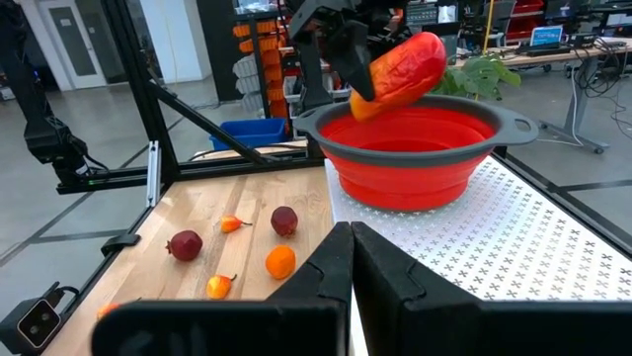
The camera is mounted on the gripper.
the spot at <417, 219> depth (from camera): 31.4 cm
more remote of the spot at <44, 315> and the spot at <548, 44>: The spot at <548, 44>
the spot at <485, 242> z distance from camera: 27.5 cm
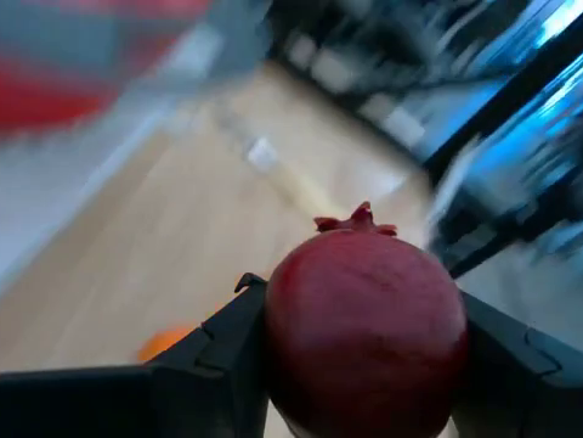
the spot at <477, 206> depth (from camera): 74.1 cm
more remote of the spot at <180, 342> and the spot at <9, 386>: The spot at <180, 342>
the spot at <417, 174> z distance from camera: 68.6 cm
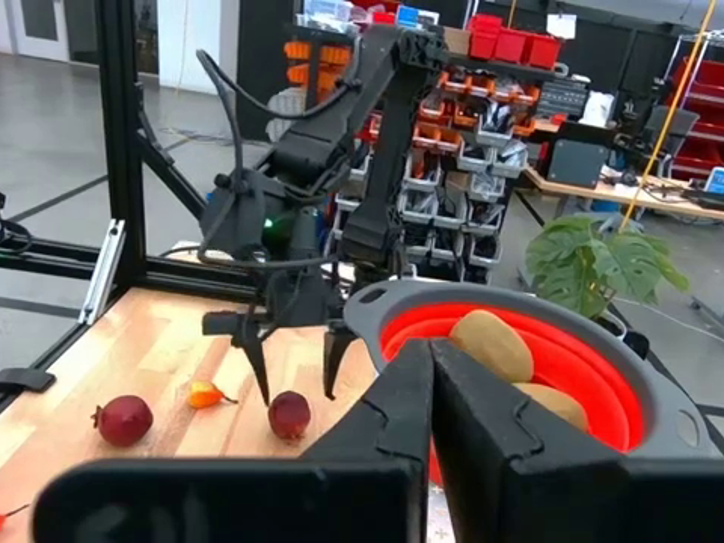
the spot at <681, 29> depth (from camera): 443.3 cm
more remote of the spot at <700, 368> and the spot at <169, 211>: The spot at <169, 211>
the spot at <153, 160> z distance from camera: 67.1 cm
